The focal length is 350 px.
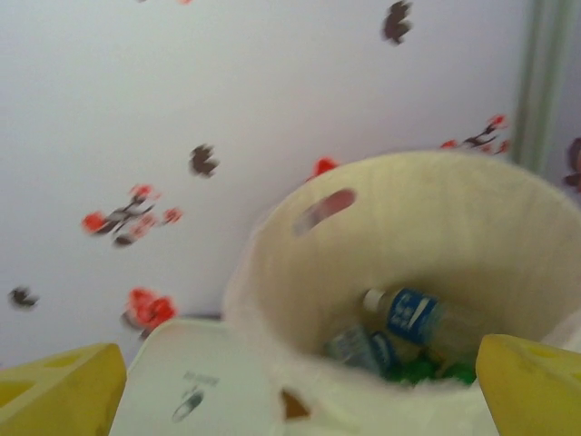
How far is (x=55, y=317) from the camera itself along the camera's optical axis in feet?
1.713

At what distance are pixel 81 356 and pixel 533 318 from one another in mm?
386

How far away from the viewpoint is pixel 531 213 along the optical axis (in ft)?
1.016

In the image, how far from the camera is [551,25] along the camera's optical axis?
0.388 metres

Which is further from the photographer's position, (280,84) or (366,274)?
(366,274)

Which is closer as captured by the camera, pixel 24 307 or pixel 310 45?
pixel 310 45

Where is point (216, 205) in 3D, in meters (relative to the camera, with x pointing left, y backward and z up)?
(0.101, -0.468, 0.017)

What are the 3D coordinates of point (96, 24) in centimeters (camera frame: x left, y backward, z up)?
(18.8, -33.5, 18.6)

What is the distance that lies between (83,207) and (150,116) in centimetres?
14.9

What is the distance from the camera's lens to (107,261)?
0.485 m

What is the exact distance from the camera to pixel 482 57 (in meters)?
0.422

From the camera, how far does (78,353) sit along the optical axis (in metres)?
0.084

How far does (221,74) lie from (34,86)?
187mm

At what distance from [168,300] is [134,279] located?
63 mm

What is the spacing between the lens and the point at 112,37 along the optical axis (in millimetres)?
344

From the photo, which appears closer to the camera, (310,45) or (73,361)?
(73,361)

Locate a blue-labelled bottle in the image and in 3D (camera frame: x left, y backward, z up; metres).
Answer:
(410, 313), at (-0.142, -0.426, -0.115)

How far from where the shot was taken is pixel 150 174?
429mm
